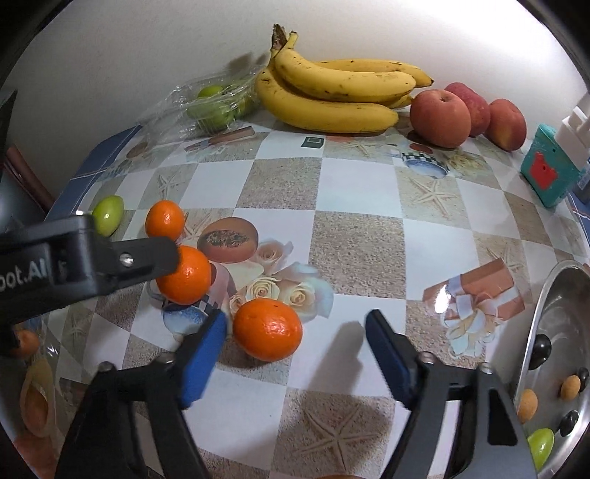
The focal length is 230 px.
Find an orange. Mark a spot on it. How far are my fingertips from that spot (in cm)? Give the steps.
Where the fingertips would meet: at (295, 315), depth ≈ 12.9 cm
Orange: at (267, 326), depth ≈ 10.2 cm
Forward = object depth - fingertip depth = 10.2 - 12.9 = -2.7 cm
Right of the fingertips ≈ -1.3 cm
Down from the fingertips ≈ -0.2 cm
Distance = √(forward² + right² + down²) = √((-2.7)² + (-1.3)² + (-0.2)²) = 3.0 cm
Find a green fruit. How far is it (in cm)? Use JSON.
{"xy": [107, 213], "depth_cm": 17.7}
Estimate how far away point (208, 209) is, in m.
0.185
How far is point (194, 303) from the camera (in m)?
0.147
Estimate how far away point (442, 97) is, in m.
0.157
